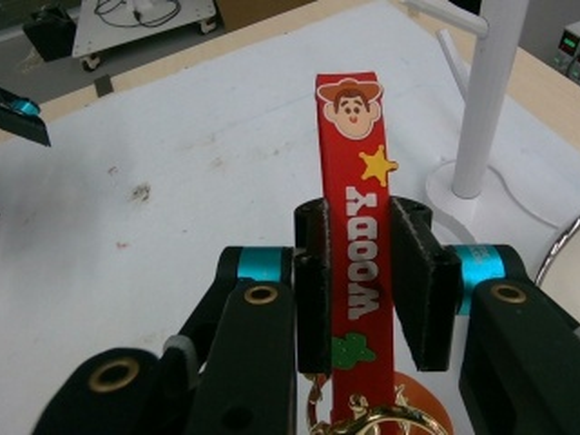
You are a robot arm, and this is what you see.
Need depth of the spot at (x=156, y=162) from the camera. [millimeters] About 386 millimetres.
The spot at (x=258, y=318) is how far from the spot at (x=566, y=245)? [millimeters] About 159 millimetres.
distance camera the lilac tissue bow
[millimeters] Not visible.
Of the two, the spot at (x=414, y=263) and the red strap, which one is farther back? The red strap.
